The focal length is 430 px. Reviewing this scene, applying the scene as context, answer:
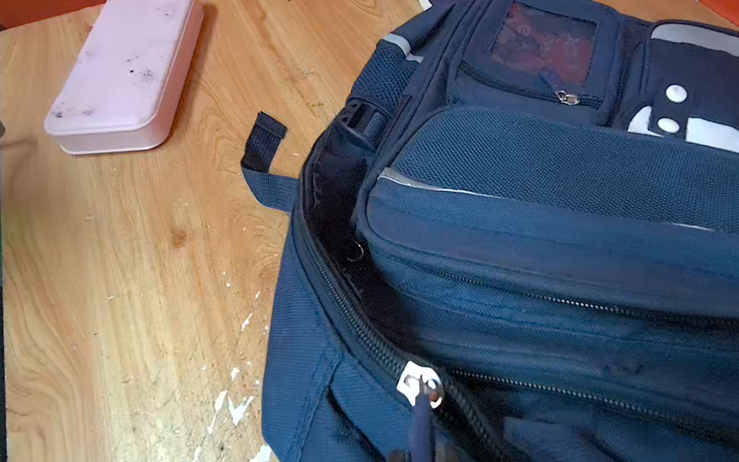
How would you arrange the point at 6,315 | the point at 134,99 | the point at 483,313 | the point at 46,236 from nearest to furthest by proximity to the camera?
the point at 483,313 → the point at 6,315 → the point at 46,236 → the point at 134,99

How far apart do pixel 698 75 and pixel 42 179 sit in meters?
0.534

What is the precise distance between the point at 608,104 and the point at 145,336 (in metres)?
0.362

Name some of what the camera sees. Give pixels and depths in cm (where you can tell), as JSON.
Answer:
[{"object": "silver slider", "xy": [430, 380]}, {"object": "pink box", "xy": [126, 68], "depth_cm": 41.2}]

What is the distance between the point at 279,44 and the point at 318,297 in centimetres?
35.9

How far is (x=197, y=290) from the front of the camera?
0.323 meters

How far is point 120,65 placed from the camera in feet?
1.366

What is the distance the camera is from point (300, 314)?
188 millimetres

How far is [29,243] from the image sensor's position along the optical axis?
1.181 feet

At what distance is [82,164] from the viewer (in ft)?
1.308

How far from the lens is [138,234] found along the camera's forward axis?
13.92 inches

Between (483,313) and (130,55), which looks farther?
(130,55)

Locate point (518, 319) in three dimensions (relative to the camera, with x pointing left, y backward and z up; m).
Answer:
(-0.064, -0.178, -0.035)

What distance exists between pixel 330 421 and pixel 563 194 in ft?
0.512

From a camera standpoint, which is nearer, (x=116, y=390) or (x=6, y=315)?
(x=116, y=390)

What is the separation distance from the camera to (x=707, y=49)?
31.8 cm

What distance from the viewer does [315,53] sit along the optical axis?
0.454 m

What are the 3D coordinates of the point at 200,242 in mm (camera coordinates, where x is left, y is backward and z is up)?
(124, -344, -8)
